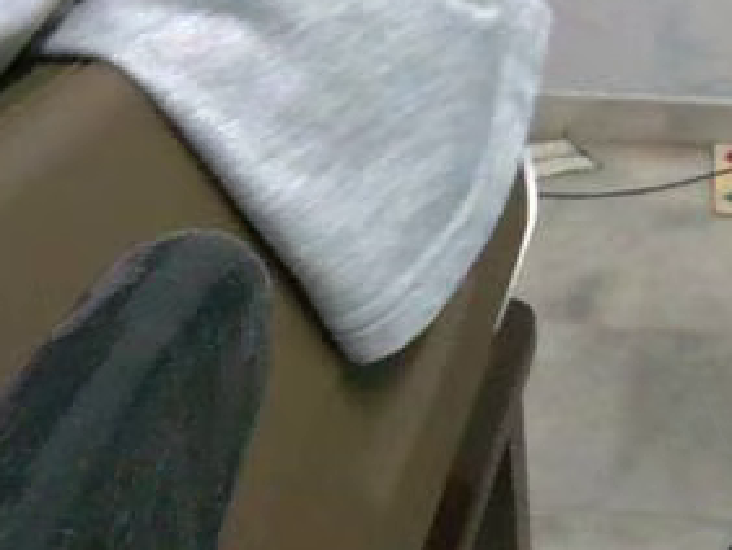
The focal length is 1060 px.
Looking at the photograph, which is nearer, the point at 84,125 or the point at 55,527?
the point at 55,527

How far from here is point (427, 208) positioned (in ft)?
1.070

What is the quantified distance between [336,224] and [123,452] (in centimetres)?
23.3

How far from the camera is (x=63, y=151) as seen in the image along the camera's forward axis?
24.9 centimetres

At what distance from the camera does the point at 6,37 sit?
0.841 feet

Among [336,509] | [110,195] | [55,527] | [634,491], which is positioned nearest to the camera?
[55,527]

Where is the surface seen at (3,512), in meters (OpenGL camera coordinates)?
(-0.020, -0.013, -0.064)

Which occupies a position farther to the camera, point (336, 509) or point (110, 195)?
point (336, 509)

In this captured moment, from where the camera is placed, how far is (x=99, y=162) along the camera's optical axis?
255 millimetres

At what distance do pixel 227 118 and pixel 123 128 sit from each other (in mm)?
29

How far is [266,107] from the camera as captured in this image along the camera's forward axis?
29.0 cm

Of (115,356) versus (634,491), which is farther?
(634,491)

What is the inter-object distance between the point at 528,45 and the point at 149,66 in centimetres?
17.0

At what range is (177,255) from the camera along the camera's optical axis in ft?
0.305

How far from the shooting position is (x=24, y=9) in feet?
0.853

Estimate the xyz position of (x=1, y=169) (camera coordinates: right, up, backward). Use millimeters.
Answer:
(-76, 22, -238)

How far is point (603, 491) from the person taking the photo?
3.432 ft

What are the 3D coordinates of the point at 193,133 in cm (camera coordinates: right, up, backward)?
(-4.3, 3.6, -27.8)

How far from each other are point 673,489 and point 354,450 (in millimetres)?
790

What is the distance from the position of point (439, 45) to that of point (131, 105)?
10.5 cm

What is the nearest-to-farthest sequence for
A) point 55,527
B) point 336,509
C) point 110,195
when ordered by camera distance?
1. point 55,527
2. point 110,195
3. point 336,509

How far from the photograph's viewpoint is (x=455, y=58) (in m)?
0.334

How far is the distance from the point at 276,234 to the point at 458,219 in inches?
2.72
